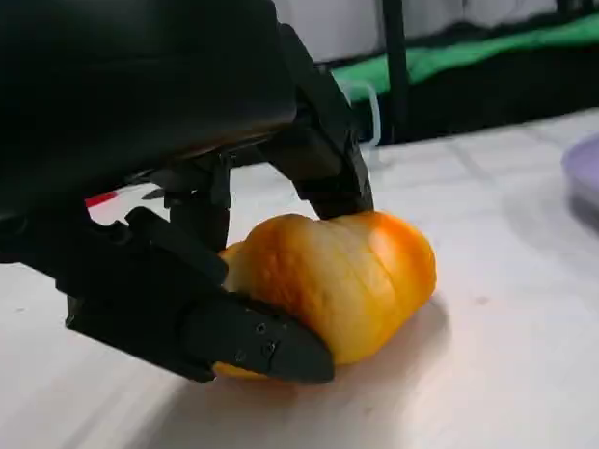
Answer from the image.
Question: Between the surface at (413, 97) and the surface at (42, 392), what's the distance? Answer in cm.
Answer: About 50.7 cm

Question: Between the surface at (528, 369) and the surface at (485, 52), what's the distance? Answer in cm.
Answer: About 48.7 cm

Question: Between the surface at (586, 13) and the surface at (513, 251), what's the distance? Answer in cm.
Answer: About 81.0 cm

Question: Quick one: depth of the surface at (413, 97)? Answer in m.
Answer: About 0.518 m

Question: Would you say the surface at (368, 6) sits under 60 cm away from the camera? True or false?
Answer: False

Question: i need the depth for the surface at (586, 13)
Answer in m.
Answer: About 0.725 m

